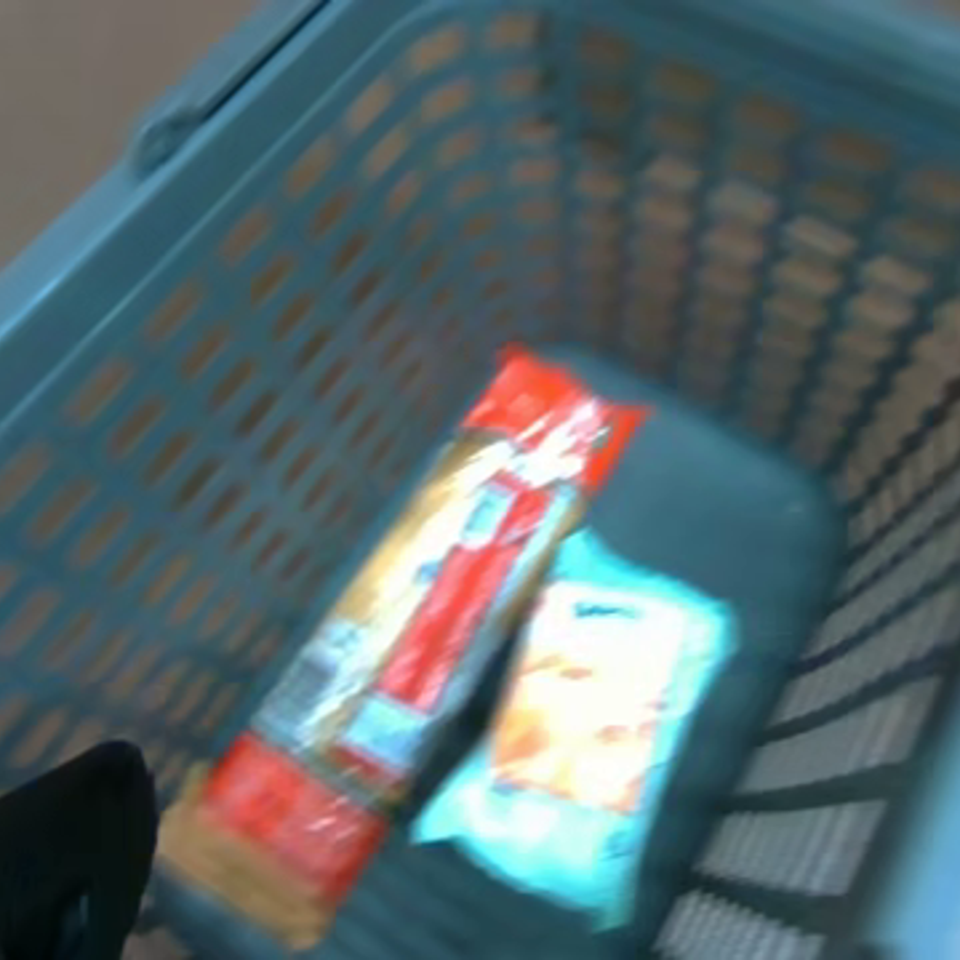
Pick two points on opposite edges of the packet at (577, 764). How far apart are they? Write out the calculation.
Physical span ≈ 12.4 cm
Edges: (514, 884), (675, 583)
Apparent span = √((675 - 514)² + (884 - 583)²) = 341 px
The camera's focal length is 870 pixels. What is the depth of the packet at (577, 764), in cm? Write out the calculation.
Depth = focal length · physical span / apparent span = 870 · 12.4 / 341 = 31.6 cm
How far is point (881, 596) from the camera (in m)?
0.343
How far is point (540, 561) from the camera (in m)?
0.436
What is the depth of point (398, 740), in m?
0.398
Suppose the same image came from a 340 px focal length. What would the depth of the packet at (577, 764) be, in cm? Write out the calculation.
Depth = focal length · physical span / apparent span = 340 · 12.4 / 341 = 12.4 cm
